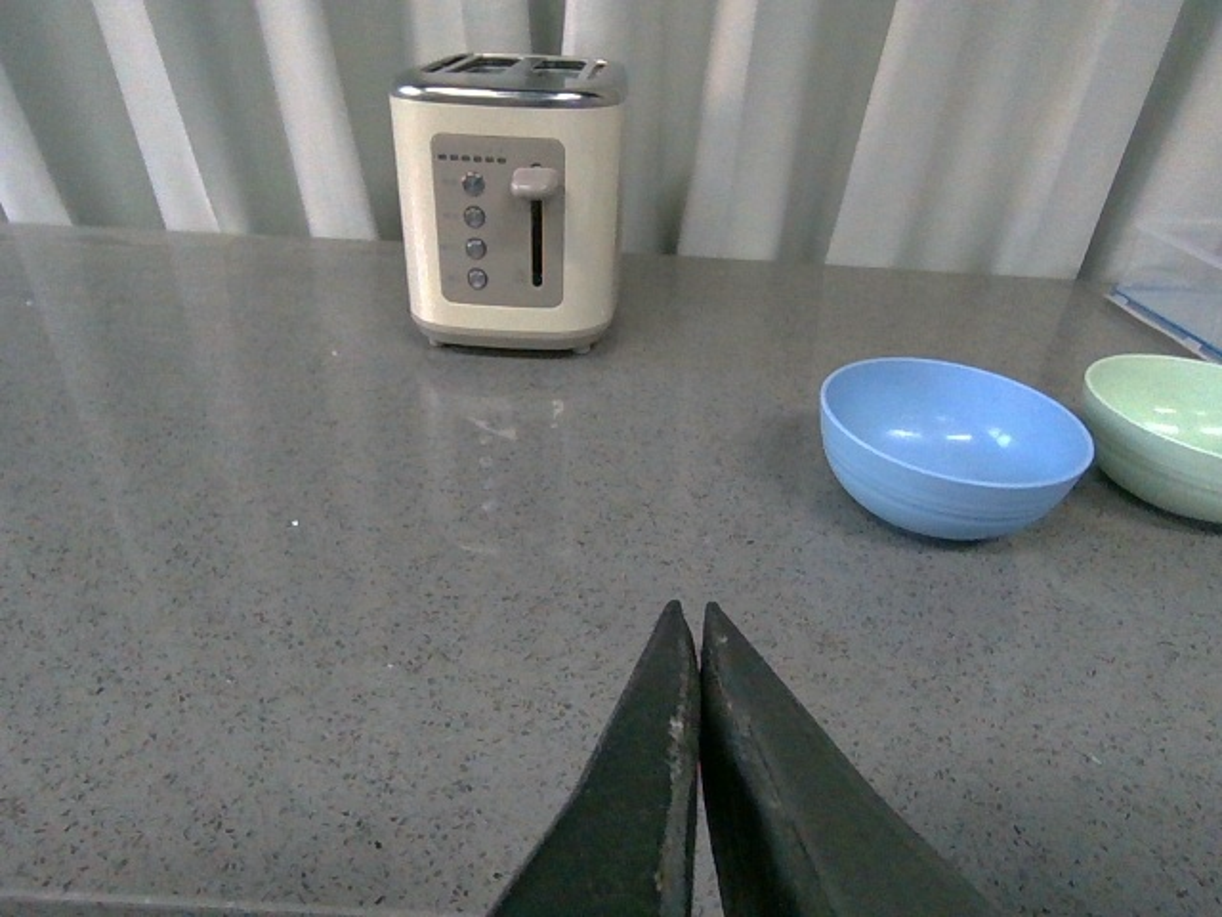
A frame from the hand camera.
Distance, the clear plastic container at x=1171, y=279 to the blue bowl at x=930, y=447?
16.5 in
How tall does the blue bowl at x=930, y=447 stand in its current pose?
2.2 in
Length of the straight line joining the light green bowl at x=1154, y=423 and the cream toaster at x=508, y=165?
17.2 in
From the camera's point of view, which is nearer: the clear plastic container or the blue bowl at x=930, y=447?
The blue bowl
